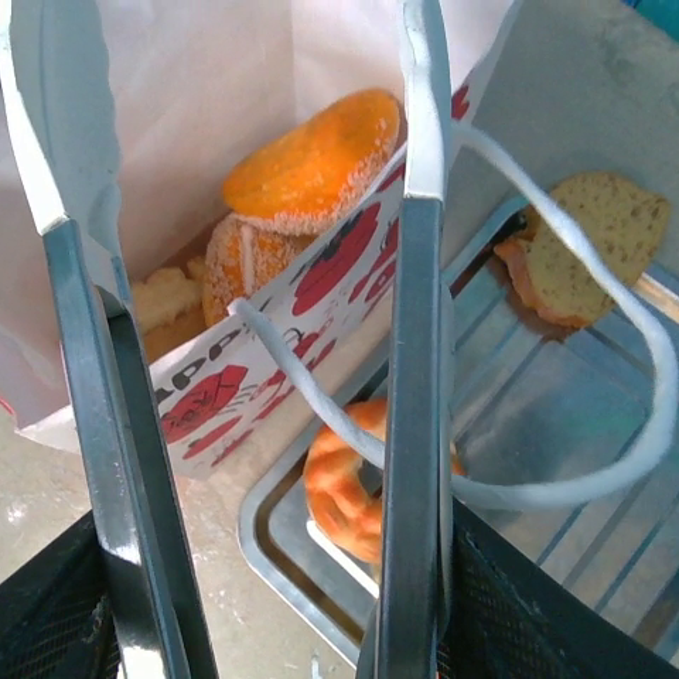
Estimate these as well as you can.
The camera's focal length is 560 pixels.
After img = np.flipud(img), which side of the orange sugared bun seen at 314,153 is the brown slice seen at 618,227 on, left or right? Answer: right
To widen the gap between the brown slice seen at 618,227 and the orange sugared bun seen at 314,153 by moving only the brown slice seen at 618,227, should it be shoved left or right in the image? Answer: right
